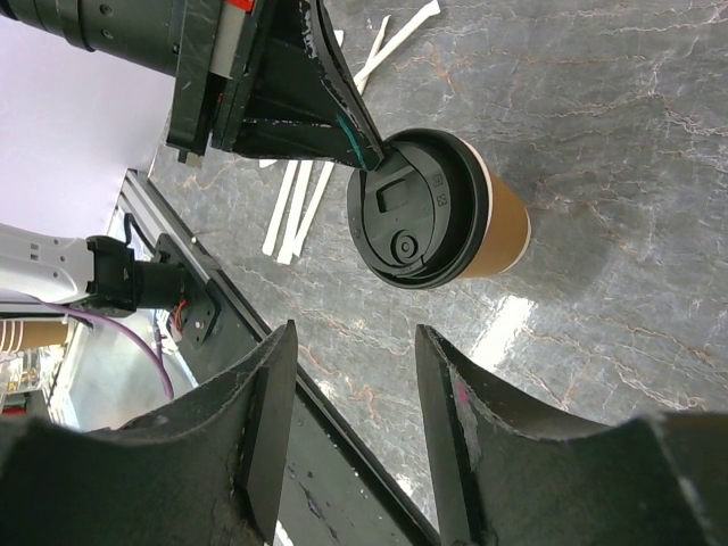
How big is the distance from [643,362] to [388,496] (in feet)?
0.737

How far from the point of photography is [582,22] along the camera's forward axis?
292 mm

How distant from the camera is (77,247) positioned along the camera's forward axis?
47.2cm

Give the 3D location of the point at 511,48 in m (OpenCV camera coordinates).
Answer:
(0.110, -0.166, 0.324)

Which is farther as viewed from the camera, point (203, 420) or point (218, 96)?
point (218, 96)

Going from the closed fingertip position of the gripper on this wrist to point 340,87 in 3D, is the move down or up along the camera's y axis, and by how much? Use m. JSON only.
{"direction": "up", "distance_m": 0.103}

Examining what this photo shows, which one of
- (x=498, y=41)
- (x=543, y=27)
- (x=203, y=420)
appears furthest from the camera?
(x=498, y=41)

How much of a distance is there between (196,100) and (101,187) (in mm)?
735

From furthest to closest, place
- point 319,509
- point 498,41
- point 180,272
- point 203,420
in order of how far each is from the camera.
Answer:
1. point 180,272
2. point 319,509
3. point 498,41
4. point 203,420

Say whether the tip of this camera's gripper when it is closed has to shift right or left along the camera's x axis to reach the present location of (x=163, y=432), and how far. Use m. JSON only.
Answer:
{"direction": "left", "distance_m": 0.027}

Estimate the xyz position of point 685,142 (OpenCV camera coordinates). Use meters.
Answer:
(0.183, -0.074, 0.250)

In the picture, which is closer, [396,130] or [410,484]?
[410,484]

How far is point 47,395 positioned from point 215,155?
2.552ft

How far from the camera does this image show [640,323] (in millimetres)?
257

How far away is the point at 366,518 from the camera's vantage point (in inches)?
14.72

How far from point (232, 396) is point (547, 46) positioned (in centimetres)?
32.5

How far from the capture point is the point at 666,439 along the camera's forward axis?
3.3cm

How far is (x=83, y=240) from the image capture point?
19.04 inches

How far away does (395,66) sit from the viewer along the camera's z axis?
1.299 ft

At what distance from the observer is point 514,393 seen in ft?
0.291

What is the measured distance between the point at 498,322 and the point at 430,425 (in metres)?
0.211

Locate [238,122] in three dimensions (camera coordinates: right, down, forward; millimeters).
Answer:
(-53, -65, 190)

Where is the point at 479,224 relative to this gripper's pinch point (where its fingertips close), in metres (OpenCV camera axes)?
(0.061, -0.046, 0.075)

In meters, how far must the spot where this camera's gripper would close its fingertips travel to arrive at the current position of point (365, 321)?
0.247

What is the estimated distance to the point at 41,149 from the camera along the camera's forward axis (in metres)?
0.691

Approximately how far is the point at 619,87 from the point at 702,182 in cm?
7.8

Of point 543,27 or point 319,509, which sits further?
point 319,509
